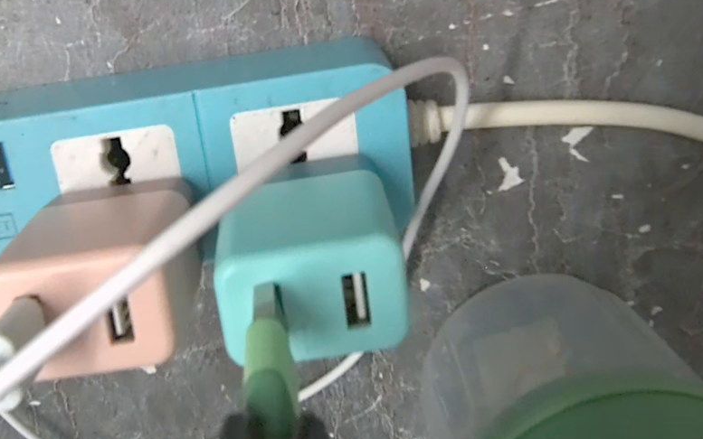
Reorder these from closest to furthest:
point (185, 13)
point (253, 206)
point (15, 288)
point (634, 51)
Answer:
point (15, 288), point (253, 206), point (185, 13), point (634, 51)

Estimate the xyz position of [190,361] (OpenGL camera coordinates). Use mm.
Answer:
(-59, -46, -225)

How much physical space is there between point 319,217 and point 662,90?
0.130 m

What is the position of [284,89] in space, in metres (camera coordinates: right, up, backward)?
(-0.018, 0.032, -0.155)

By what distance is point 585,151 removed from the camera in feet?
0.680

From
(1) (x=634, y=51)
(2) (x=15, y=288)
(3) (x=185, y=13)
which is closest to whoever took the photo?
(2) (x=15, y=288)

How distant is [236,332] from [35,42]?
4.25 inches

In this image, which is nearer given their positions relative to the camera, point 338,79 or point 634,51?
point 338,79

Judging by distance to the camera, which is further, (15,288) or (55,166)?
(55,166)

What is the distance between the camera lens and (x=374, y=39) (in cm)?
18.2

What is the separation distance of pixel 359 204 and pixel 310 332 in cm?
2.8

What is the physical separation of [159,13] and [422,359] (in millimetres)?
146

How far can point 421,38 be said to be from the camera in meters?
0.184

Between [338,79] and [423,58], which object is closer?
[338,79]

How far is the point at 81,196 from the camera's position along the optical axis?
0.154m

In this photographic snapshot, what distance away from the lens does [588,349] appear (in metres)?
0.185

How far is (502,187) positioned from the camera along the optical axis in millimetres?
209

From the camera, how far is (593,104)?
197mm

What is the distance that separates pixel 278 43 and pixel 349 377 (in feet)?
0.386

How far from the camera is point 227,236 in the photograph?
135mm

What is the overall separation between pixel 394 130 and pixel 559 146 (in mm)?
71

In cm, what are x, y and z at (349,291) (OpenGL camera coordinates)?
(-0.1, -1.3, -13.2)

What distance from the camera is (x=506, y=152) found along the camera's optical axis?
0.204m
